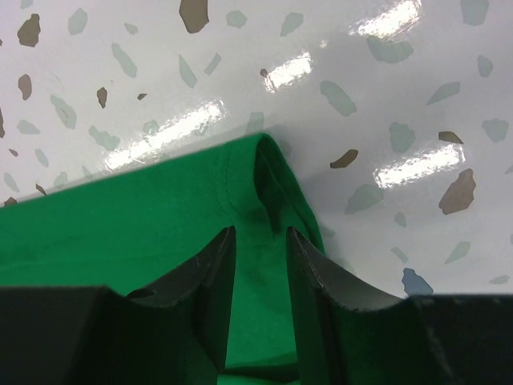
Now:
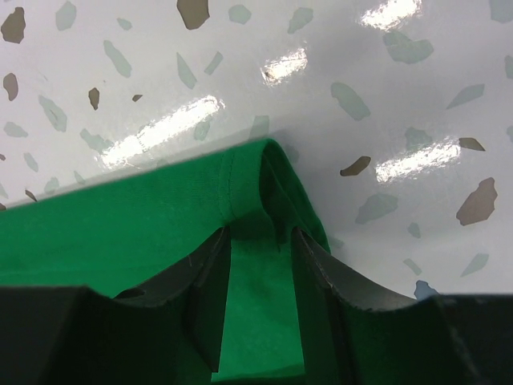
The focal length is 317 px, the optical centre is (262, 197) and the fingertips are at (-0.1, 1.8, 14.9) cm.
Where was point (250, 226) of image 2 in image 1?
[246, 216]
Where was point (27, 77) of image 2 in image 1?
[40, 78]
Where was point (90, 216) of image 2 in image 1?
[97, 208]
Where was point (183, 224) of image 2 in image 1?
[184, 214]
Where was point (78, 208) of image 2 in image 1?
[85, 201]
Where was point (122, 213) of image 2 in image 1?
[126, 205]
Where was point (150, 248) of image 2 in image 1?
[152, 238]
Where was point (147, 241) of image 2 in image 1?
[150, 231]
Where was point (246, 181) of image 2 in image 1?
[242, 173]
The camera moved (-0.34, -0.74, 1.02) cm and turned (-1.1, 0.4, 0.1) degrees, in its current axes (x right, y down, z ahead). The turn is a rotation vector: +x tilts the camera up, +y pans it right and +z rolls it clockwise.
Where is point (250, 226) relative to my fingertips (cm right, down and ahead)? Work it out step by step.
In image 1: (246, 216)
Lens distortion: small
Without the rotation = (246, 216) rotated by (1.1, -0.4, -0.1) degrees = (244, 210)
Parallax in y = 210 − 226 = -16 px
Pixels from centre = 210 − 197 = 13 px
Depth = (focal length × move down − pixels from centre × move ahead) ÷ parallax = (317 × (-0.74) − 13 × 1.02) ÷ (-16) = (-234.58 − 13.26) ÷ (-16) = -247.84 ÷ (-16) = 15.5 cm
Right of the camera = (x − centre x) × depth ÷ focal length = (250 − 262) × 15.5 ÷ 317 = -0.6 cm
Down from the camera = (y − centre y) × depth ÷ focal length = (226 − 197) × 15.5 ÷ 317 = 1.4 cm
Offset = (right, down, depth) − fingertips = (-0.6, 1.4, 15.5) − (-0.1, 1.8, 14.9) = (-0.5, -0.4, 0.6) cm
Would closing now pinch that exact spot? maybe
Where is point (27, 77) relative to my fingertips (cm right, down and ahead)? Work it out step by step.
In image 1: (40, 78)
Lens distortion: small
Without the rotation = (40, 78) rotated by (1.1, -0.4, -0.1) degrees = (35, 71)
Parallax in x = 35 − 27 = 8 px, too small to triangulate
Depth ≈ 15.6 cm
Right of the camera ≈ -11.8 cm
Down from the camera ≈ -6.0 cm
Offset = (right, down, depth) − fingertips = (-11.8, -6.0, 15.6) − (-0.1, 1.8, 14.9) = (-11.7, -7.8, 0.7) cm
Would closing now pinch that exact spot? no
